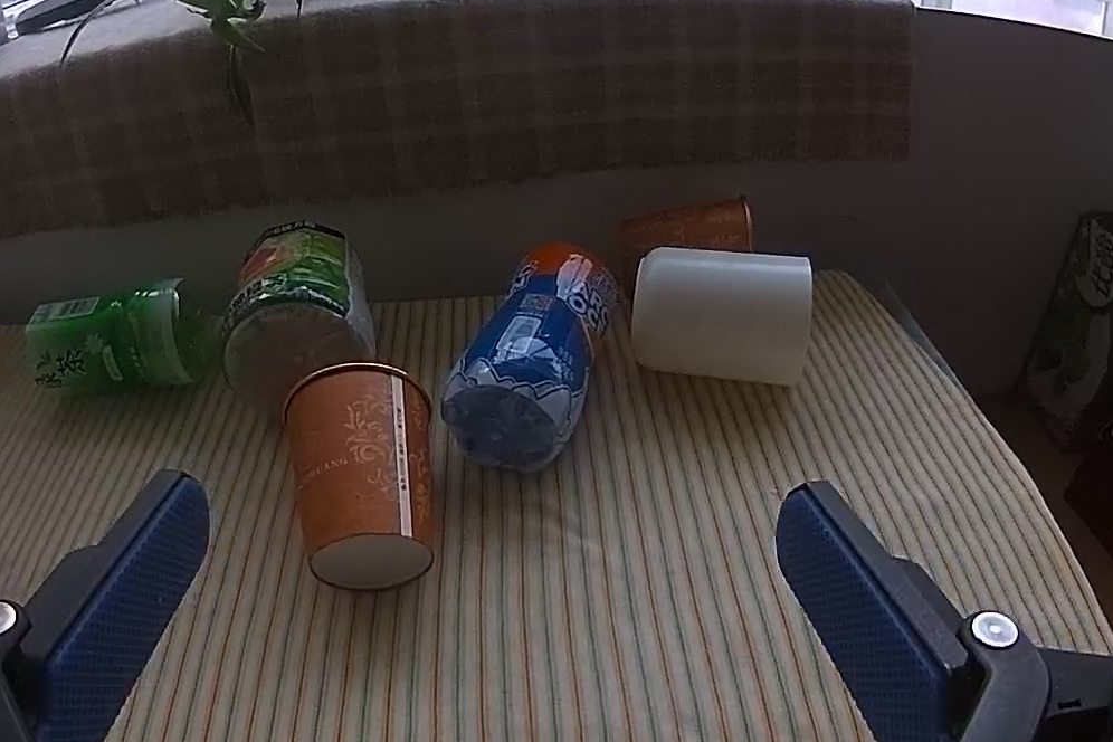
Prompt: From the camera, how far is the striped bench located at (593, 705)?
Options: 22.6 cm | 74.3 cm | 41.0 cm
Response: 22.6 cm

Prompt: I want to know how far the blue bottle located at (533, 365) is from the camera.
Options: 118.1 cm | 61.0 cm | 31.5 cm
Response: 31.5 cm

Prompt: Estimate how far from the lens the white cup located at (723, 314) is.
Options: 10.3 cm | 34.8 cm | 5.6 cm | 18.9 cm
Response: 34.8 cm

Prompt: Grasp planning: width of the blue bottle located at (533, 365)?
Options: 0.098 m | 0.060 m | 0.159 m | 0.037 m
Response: 0.060 m

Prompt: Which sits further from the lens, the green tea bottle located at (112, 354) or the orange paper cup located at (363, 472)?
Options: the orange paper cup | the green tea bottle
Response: the green tea bottle

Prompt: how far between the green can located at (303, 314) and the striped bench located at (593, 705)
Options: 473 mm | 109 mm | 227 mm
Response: 227 mm

